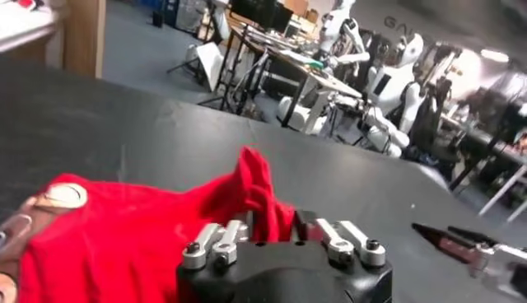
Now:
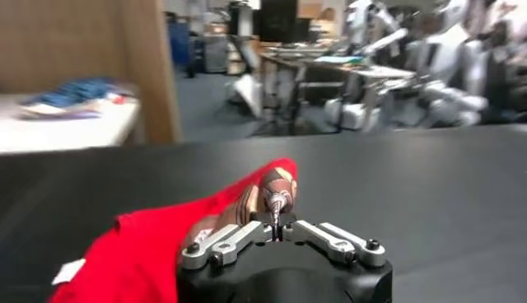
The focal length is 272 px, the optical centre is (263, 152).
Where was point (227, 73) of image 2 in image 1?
[196, 36]
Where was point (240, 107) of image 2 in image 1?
[196, 73]
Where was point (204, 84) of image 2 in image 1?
[168, 38]
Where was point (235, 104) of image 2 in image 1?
[192, 68]
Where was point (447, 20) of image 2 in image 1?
[403, 57]
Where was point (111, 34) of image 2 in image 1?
out of view
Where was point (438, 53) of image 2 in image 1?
[387, 84]
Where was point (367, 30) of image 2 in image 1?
[337, 41]
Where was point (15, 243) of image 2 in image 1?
out of view
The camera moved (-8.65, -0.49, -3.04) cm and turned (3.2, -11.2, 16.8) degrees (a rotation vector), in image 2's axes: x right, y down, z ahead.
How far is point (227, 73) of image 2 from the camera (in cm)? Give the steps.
Same point in image 1: (196, 36)
Lens distortion: small
With the camera's turn undone = (196, 36) rotated by (-3.2, 11.2, -16.8) degrees = (224, 73)
Disparity in x = 224 − 227 = -3 px, too small to triangulate
Depth by eye ≈ 586.2 cm
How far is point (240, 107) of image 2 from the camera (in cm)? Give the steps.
Same point in image 1: (196, 73)
Lens distortion: small
With the camera's turn undone = (196, 73) rotated by (-3.2, 11.2, -16.8) degrees = (234, 106)
Disparity in x = 234 − 240 = -6 px, too small to triangulate
Depth by eye ≈ 369.5 cm
